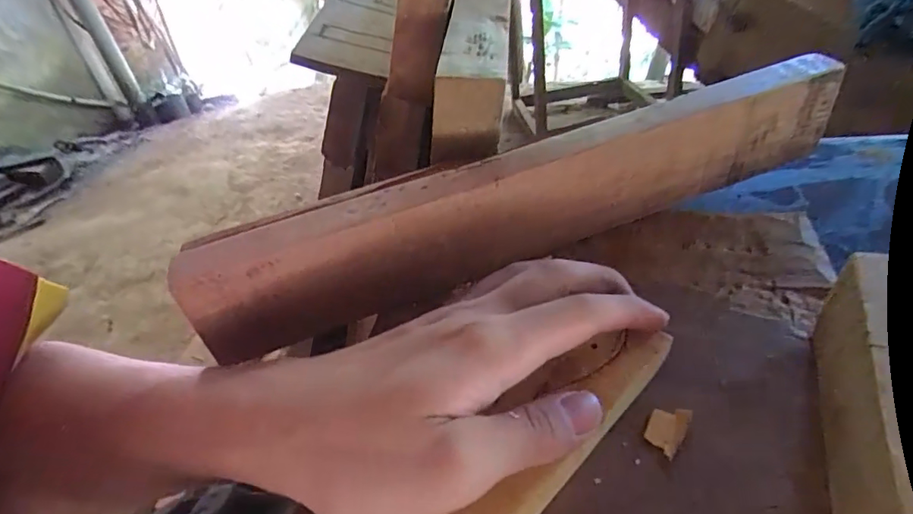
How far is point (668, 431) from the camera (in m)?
0.20
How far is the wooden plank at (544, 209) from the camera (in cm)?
26.8
